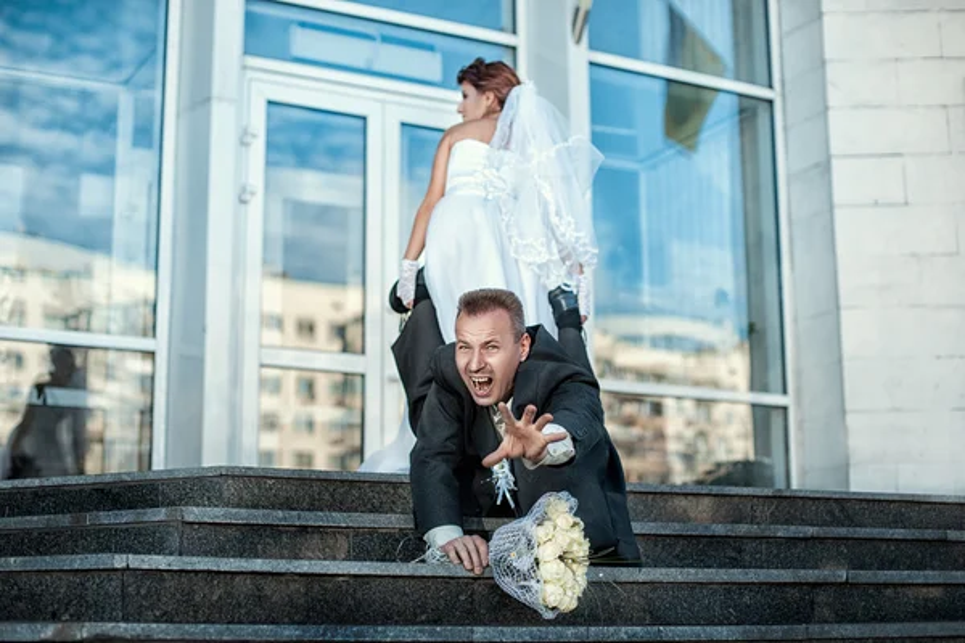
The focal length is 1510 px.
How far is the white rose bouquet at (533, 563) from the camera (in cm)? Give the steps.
Edge pixels: (548, 492), (548, 619)
Real size ≈ 35.5 cm
Size in the image = 619 − 492 = 127 px
Depth = focal length × real size ÷ size in the image = 1510 × 35.5 ÷ 127 = 422.1 cm
